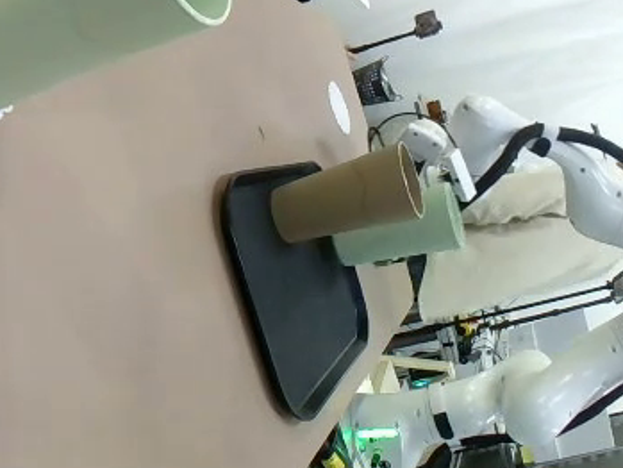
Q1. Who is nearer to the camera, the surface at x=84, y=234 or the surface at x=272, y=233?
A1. The surface at x=84, y=234

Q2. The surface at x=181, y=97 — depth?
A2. 59.3 centimetres

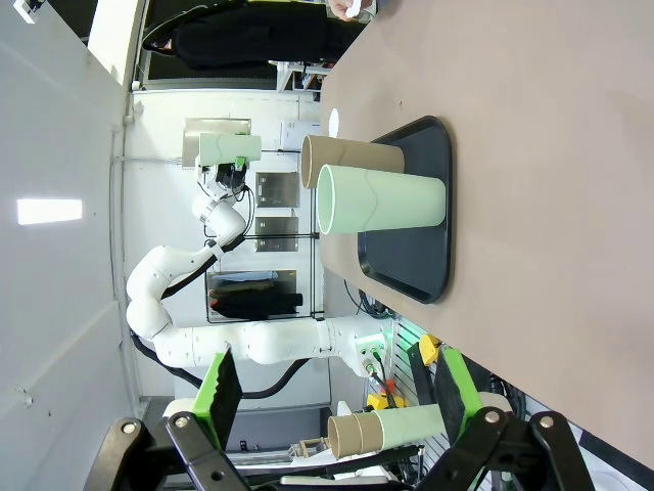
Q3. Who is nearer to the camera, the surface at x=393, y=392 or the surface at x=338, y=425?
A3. The surface at x=338, y=425

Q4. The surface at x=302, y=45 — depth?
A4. 213.2 centimetres

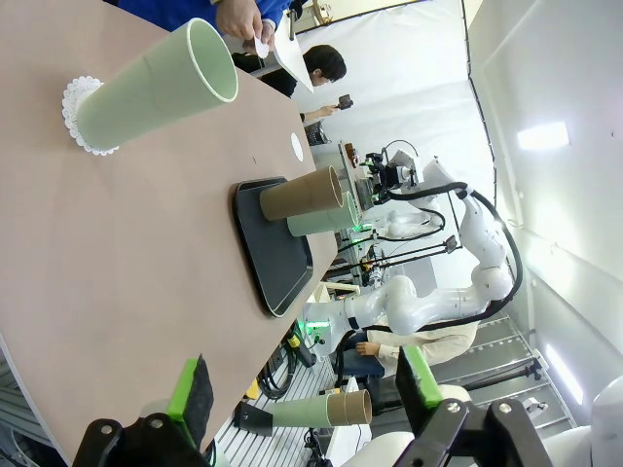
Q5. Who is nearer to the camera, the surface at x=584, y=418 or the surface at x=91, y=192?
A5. The surface at x=91, y=192

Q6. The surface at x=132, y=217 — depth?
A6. 36.3 centimetres

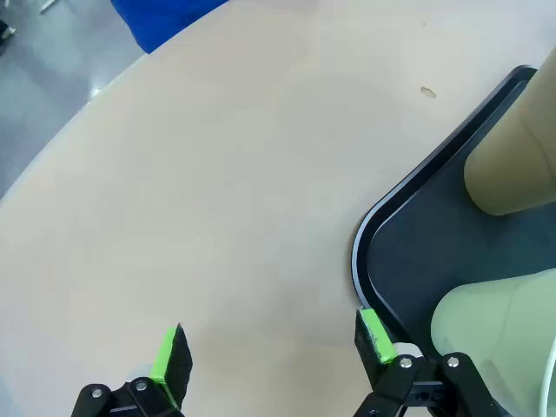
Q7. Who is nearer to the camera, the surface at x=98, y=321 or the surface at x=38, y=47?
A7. The surface at x=98, y=321

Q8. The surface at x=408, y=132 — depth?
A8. 25.5 centimetres

